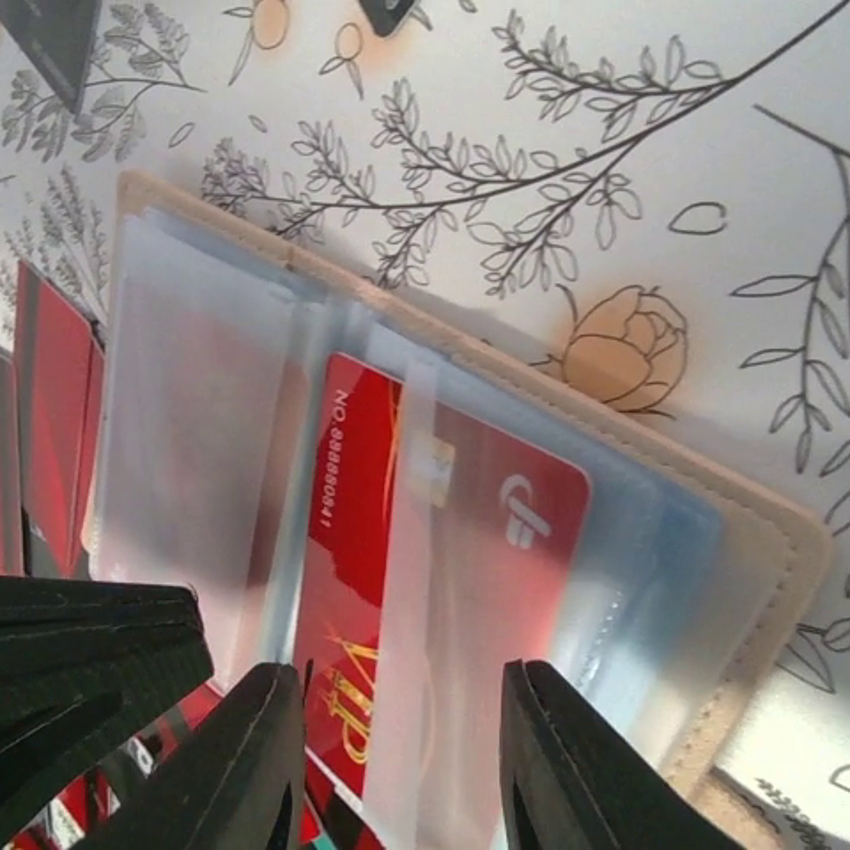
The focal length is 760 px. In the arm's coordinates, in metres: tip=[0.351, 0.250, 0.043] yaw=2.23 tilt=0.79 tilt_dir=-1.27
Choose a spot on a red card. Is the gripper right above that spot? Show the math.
Red card: at (505, 494)
Spot straight below the gripper: (522, 639)
Gap right in the image ≈ -0.003 m
Gap up in the image ≈ 0.022 m
Image right, in the arm's axes = (cos(yaw), sin(yaw)) = (cos(2.23), sin(2.23)) = (-0.612, 0.790)
Image up, in the arm's axes = (-sin(yaw), cos(yaw)) = (-0.790, -0.612)
Move = gap right × image right + gap up × image up = -0.003 × (-0.612, 0.790) + 0.022 × (-0.790, -0.612) = (-0.016, -0.016) m
Goal = tip + move = (0.351, 0.250) + (-0.016, -0.016) = (0.335, 0.234) m
Distance to move = √((-0.016)² + (-0.016)²) = 0.023 m
Lined up (within 0.02 m)? 0.023 ≥ 0.02, so no
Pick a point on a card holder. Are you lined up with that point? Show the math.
Card holder: at (698, 562)
Spot straight below the gripper: (522, 639)
Gap right in the image ≈ 0.023 m
Gap up in the image ≈ 0.016 m
Image right, in the arm's axes = (cos(yaw), sin(yaw)) = (cos(2.23), sin(2.23)) = (-0.612, 0.790)
Image up, in the arm's axes = (-sin(yaw), cos(yaw)) = (-0.790, -0.612)
Move = gap right × image right + gap up × image up = 0.023 × (-0.612, 0.790) + 0.016 × (-0.790, -0.612) = (-0.027, 0.008) m
Goal = tip + move = (0.351, 0.250) + (-0.027, 0.008) = (0.324, 0.258) m
Distance to move = √((-0.027)² + 0.008²) = 0.028 m
Lined up (within 0.02 m)? 0.028 ≥ 0.02, so no
